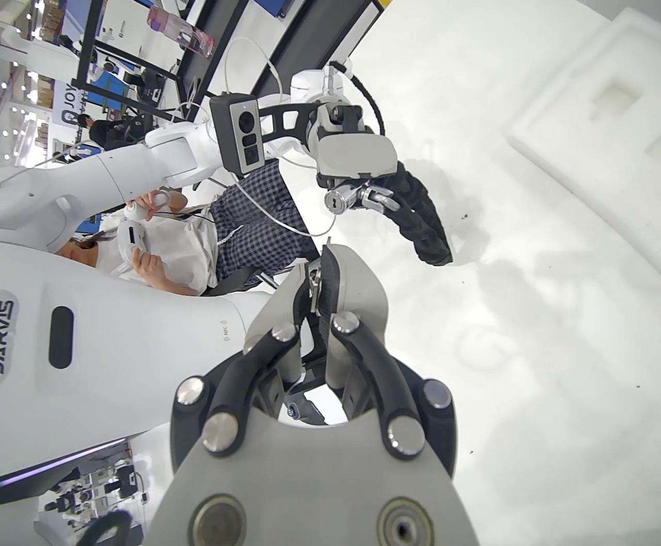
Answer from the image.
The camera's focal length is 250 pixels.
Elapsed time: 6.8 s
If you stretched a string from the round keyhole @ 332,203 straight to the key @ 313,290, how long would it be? 8.8cm
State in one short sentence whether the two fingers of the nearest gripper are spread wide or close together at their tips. The fingertips are close together.
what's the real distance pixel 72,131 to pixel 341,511 533.6cm
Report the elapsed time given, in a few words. 6.8 s
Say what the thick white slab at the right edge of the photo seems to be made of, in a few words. White foam
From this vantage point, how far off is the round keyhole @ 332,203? 18.1cm
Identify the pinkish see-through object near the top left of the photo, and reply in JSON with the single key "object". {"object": "bottle"}
